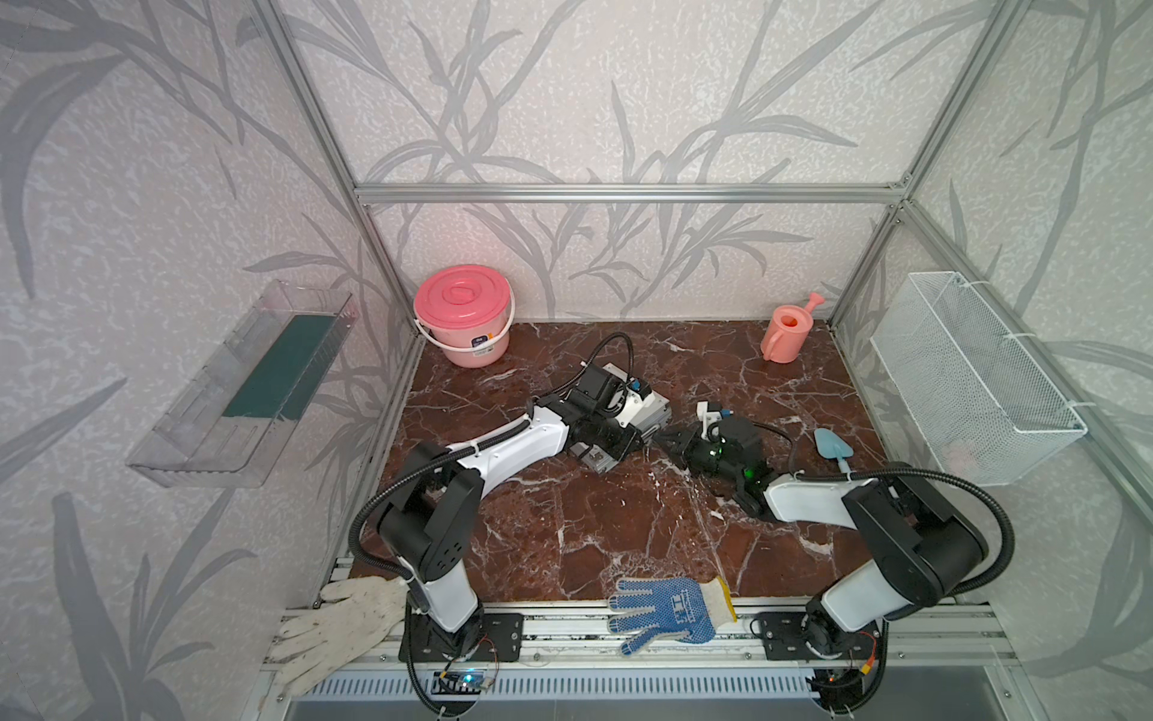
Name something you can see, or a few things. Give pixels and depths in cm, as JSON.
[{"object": "blue dotted work glove", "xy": [680, 610], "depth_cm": 77.7}]
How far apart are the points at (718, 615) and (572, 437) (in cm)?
42.7
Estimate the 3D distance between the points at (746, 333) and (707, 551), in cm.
60.4
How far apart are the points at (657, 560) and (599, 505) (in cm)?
15.6
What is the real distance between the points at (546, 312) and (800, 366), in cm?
69.9
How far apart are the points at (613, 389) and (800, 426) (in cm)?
53.5
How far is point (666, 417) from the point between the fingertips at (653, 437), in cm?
6.8
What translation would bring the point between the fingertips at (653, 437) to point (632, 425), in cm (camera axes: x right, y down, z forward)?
-4.7, -3.5, -8.3
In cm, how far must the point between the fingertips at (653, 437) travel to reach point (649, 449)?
10.7
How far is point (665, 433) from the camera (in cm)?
86.7
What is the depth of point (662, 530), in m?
0.873
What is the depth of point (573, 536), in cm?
86.8
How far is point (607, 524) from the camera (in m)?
0.878
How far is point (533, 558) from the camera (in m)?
0.840
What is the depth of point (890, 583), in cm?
48.7
